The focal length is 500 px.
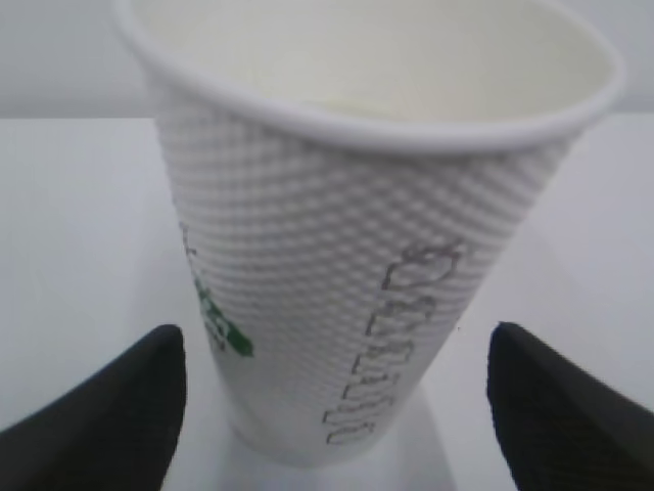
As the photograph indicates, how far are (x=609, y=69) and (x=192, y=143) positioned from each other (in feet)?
1.124

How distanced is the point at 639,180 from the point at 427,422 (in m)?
0.213

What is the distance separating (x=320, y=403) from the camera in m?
0.112

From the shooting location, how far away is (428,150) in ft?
0.217

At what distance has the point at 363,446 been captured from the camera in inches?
5.54

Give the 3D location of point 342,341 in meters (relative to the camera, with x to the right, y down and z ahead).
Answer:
(0.003, 0.021, 0.093)

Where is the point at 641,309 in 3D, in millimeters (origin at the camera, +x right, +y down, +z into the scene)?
(126, 32, 203)

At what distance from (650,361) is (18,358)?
0.706ft

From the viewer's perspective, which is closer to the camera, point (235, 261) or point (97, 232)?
point (235, 261)

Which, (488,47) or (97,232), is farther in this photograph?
(97,232)

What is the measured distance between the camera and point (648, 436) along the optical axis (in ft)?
0.234

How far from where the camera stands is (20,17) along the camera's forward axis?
0.859 ft

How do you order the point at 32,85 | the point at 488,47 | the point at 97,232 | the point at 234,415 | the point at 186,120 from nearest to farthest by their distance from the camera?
1. the point at 186,120
2. the point at 488,47
3. the point at 234,415
4. the point at 97,232
5. the point at 32,85

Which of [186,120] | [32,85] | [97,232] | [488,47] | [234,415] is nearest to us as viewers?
[186,120]

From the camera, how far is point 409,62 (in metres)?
0.133

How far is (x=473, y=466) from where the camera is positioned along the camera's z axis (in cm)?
14.5

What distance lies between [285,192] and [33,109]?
286 mm

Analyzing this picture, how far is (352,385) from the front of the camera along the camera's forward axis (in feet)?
0.346

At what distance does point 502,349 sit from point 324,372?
0.122 ft

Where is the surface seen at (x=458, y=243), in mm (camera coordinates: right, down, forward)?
(21, 2, 81)

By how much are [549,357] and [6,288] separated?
0.590 feet

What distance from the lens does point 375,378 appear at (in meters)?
0.105

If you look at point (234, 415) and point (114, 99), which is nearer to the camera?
point (234, 415)
